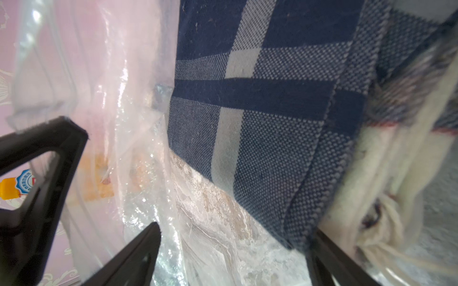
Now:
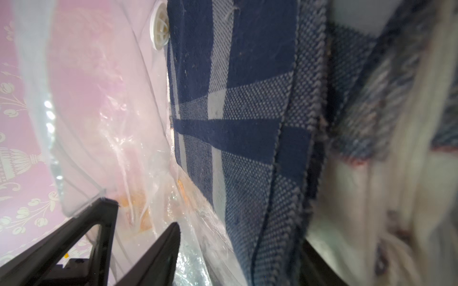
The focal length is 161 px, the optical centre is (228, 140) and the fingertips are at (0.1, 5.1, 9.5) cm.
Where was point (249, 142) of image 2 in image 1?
[291, 101]
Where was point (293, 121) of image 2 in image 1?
[347, 85]
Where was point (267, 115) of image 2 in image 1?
[318, 77]
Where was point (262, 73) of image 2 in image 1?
[313, 38]
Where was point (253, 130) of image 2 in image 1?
[297, 89]
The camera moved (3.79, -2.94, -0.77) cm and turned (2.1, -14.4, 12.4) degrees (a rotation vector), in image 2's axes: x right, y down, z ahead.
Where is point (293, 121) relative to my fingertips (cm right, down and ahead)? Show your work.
In image 1: (347, 85)
Lens distortion: small
Corrected for the turn = (347, 85) rotated by (-2.1, 14.4, -12.4) degrees = (403, 44)
Disparity in x = 403 - 293 = 110 px
Pixels from centre = 403 - 228 = 175 px
Depth = (focal length * move right - pixels from centre * move ahead) / disparity = (161 * 3.79 - 175 * (-0.77)) / 110 = (610.19 - (-134.75)) / 110 = 744.94 / 110 = 6.8 cm
Right of the camera = (x - centre x) * depth / focal length = (293 - 228) * 6.8 / 161 = 2.7 cm
Down from the camera = (y - centre y) * depth / focal length = (121 - 140) * 6.8 / 161 = -0.8 cm
Offset = (right, down, depth) - fingertips = (2.7, -0.8, 6.8) - (0.1, 5.1, 9.5) = (2.6, -5.9, -2.7) cm
Would closing now pinch that exact spot? no
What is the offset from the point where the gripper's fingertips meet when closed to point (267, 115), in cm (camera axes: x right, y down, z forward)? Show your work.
In image 1: (318, 77)
Lens distortion: small
Corrected for the turn = (318, 77) rotated by (-2.1, 14.4, -12.4) degrees = (359, 47)
Disparity in x = 359 - 267 = 92 px
Pixels from centre = 359 - 228 = 131 px
Depth = (focal length * move right - pixels from centre * move ahead) / disparity = (161 * 3.79 - 131 * (-0.77)) / 92 = (610.19 - (-100.87)) / 92 = 711.06 / 92 = 7.7 cm
Right of the camera = (x - centre x) * depth / focal length = (267 - 228) * 7.7 / 161 = 1.9 cm
Down from the camera = (y - centre y) * depth / focal length = (115 - 140) * 7.7 / 161 = -1.2 cm
Offset = (right, down, depth) - fingertips = (1.9, -1.2, 7.7) - (0.1, 5.1, 9.5) = (1.8, -6.3, -1.8) cm
Would closing now pinch that exact spot? no
